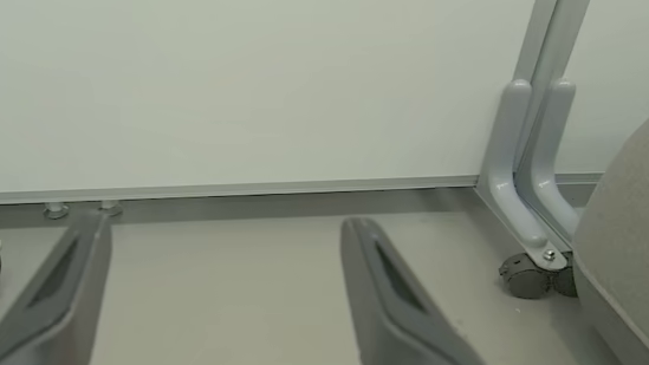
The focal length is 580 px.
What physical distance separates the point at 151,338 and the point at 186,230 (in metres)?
0.23

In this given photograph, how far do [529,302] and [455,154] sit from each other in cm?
24.0

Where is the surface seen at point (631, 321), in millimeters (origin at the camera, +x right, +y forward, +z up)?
(314, 658, -145)

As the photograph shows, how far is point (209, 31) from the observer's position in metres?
0.74

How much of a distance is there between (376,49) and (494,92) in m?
0.20

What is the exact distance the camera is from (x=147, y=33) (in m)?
0.72

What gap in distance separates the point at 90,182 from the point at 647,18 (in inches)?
31.94

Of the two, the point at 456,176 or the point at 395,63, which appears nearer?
the point at 395,63

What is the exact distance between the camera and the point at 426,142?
35.93 inches

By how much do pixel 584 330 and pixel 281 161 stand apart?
0.46 meters

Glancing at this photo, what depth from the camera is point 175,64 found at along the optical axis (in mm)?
750

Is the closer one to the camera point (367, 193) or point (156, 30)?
point (156, 30)

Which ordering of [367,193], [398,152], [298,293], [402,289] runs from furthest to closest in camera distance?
[367,193]
[398,152]
[298,293]
[402,289]

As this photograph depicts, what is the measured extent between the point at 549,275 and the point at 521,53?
1.005 ft

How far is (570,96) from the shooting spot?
0.91 m

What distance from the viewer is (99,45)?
2.328ft

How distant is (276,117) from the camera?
32.59 inches

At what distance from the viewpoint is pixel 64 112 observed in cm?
74.3

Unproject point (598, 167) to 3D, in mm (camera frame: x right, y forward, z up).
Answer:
(429, 1015, 23)

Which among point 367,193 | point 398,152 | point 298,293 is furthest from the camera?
point 367,193

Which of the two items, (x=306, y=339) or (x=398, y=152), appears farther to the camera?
(x=398, y=152)

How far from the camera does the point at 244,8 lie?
0.73m

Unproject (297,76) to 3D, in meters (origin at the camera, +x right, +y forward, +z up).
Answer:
(-0.037, 0.802, 0.145)
